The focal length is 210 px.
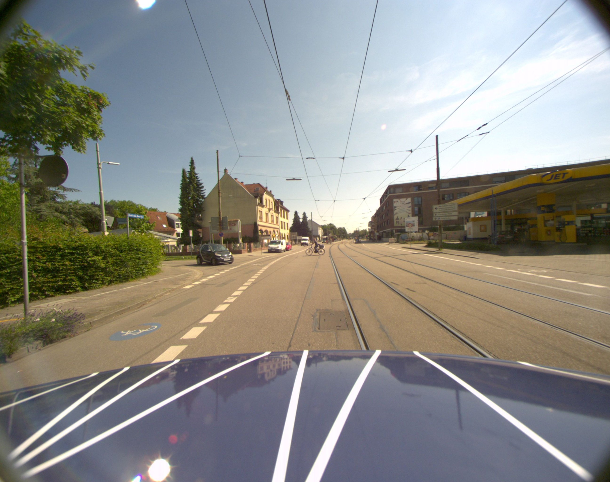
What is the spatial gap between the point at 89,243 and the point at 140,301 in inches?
134

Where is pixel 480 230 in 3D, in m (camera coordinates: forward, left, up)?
(32.97, -26.78, 1.91)

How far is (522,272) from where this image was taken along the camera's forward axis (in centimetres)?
893

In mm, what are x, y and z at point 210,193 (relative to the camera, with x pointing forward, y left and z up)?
(44691, 20058, 10317)

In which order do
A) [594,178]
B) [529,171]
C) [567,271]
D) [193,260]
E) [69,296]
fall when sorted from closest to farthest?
[69,296]
[567,271]
[594,178]
[193,260]
[529,171]

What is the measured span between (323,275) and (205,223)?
42000 mm

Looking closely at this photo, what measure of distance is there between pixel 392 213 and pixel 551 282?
62441 millimetres

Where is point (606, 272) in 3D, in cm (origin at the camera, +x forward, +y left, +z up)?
(812, -1136, -109)

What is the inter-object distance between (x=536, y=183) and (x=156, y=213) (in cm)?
7583

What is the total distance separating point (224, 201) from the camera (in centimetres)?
4422

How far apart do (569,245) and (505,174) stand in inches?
2173

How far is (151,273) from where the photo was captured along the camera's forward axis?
10.6 metres

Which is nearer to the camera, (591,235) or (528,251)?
(528,251)

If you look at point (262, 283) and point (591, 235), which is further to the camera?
point (591, 235)

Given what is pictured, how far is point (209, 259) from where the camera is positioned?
15.2 m

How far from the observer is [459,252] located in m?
19.0

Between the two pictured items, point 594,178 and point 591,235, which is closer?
point 594,178

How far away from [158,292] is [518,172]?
80.4 meters

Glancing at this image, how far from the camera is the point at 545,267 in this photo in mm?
9935

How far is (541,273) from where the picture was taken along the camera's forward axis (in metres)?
8.54

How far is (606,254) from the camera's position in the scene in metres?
12.3

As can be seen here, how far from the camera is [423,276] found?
28.8ft

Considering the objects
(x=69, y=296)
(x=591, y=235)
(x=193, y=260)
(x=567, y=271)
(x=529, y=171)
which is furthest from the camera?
(x=529, y=171)
